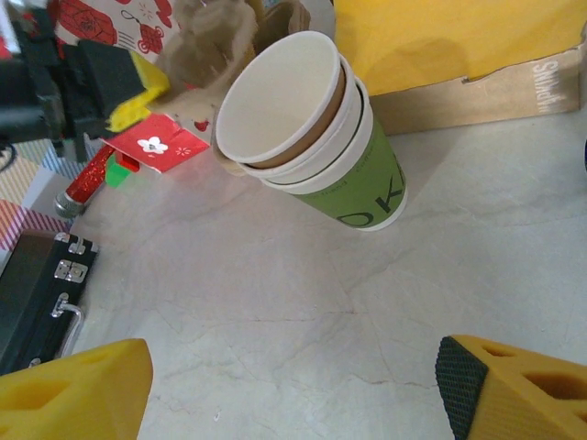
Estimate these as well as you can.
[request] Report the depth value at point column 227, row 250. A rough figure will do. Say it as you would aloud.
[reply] sixteen inches
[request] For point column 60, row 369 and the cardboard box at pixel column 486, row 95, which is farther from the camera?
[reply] the cardboard box at pixel column 486, row 95
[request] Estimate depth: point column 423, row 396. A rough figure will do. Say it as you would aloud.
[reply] nine inches
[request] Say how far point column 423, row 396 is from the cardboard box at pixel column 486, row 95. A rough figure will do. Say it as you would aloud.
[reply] eight inches
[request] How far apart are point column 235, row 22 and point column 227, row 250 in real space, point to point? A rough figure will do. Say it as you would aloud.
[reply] nine inches
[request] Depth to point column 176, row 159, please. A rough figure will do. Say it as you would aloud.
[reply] twenty inches
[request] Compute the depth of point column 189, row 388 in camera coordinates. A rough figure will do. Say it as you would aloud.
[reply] fourteen inches
